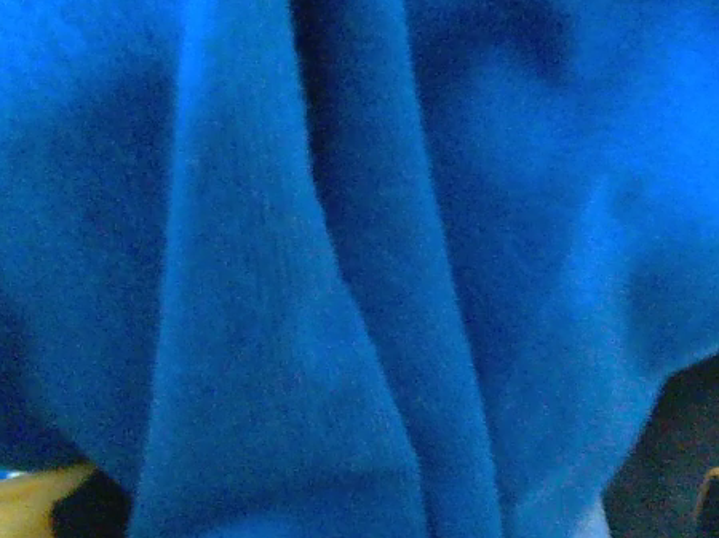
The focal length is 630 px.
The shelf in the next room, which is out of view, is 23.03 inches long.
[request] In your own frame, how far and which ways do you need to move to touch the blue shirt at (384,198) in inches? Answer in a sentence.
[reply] To land the fingertips on the blue shirt at (384,198), translate the gripper 0 inches left, 2 inches up and 0 inches back.
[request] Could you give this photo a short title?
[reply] Close-up of draped fabric
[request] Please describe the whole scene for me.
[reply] A soft blue piece of cloth hangs in folds very close to the camera and fills most of the view. Dark areas show past its edges in the lower corners, with a blurry yellowish shape at the bottom left. The image is grainy and a little out of focus.
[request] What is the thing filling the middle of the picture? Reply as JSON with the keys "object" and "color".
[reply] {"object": "cloth", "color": "blue"}
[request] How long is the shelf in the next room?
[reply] 23.03 inches
